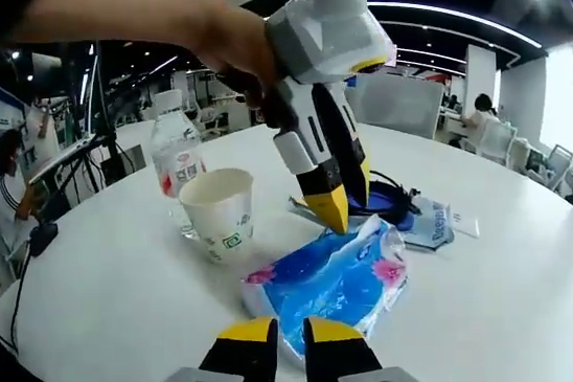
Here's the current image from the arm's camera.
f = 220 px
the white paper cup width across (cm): 6.2
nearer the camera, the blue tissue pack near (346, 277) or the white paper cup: blue tissue pack
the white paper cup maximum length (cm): 10.2
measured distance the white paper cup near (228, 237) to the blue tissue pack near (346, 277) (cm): 11.6
